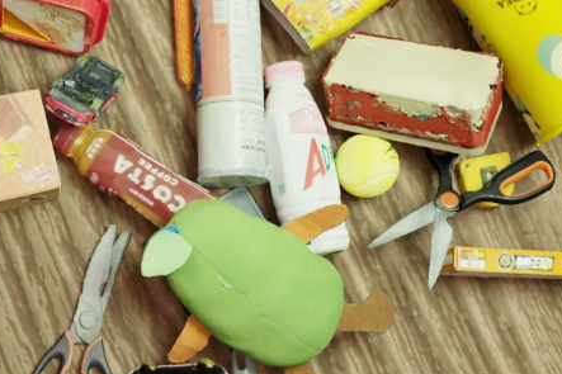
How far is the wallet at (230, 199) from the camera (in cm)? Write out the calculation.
Edge pixels: (142, 259), (258, 201)
Real span ≈ 12.9 cm
Span in pixels = √((258 - 142)² + (259 - 201)²) = 130 px
Focal length ≈ 1160 px
Distance from the camera = focal length · real span / span in pixels = 1160 · 12.9 / 130 = 115.1 cm
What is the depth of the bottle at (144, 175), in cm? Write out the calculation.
Edge pixels: (59, 127), (182, 208)
Real span ≈ 14.2 cm
Span in pixels = √((182 - 59)² + (208 - 127)²) = 147 px
Distance from the camera = focal length · real span / span in pixels = 1160 · 14.2 / 147 = 112.1 cm
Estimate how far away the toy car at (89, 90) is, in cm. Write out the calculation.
Edge pixels: (104, 61), (64, 121)
Real span ≈ 6.9 cm
Span in pixels = √((104 - 64)² + (121 - 61)²) = 72 px
Distance from the camera = focal length · real span / span in pixels = 1160 · 6.9 / 72 = 111.2 cm
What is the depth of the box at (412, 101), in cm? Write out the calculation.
Edge pixels: (321, 76), (499, 108)
Real span ≈ 17.9 cm
Span in pixels = √((499 - 321)² + (108 - 76)²) = 181 px
Distance from the camera = focal length · real span / span in pixels = 1160 · 17.9 / 181 = 114.7 cm
